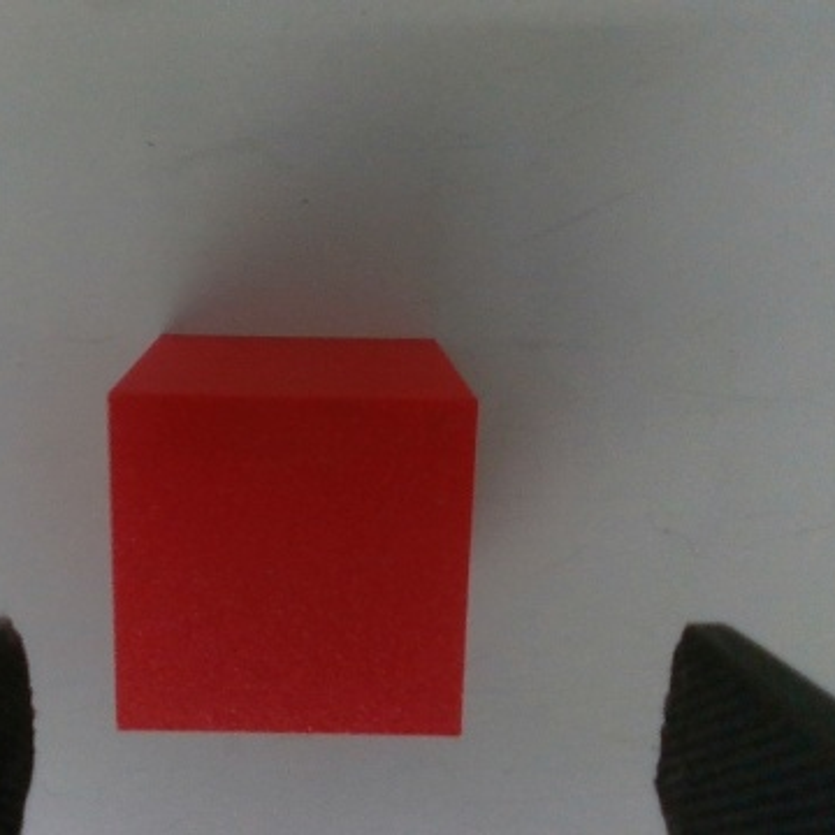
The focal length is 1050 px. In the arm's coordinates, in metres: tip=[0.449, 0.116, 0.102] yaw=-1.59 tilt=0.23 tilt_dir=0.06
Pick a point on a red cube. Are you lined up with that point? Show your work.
Red cube: at (293, 441)
Spot straight below the gripper: (334, 639)
Gap right in the picture ≈ -0.006 m
Gap up in the picture ≈ 0.028 m
Picture right, in the arm's axes = (cos(yaw), sin(yaw)) = (cos(-1.59), sin(-1.59)) = (-0.019, -1.000)
Picture up, in the arm's axes = (-sin(yaw), cos(yaw)) = (1.000, -0.019)
Move = gap right · picture right + gap up · picture up = -0.006 · (-0.019, -1.000) + 0.028 · (1.000, -0.019) = (0.028, 0.005) m
New position = tip + move = (0.449, 0.116) + (0.028, 0.005) = (0.477, 0.121) m
Length of the move = √(0.028² + 0.005²) = 0.028 m
Lined up (within 0.02 m)? 0.028 ≥ 0.02, so no
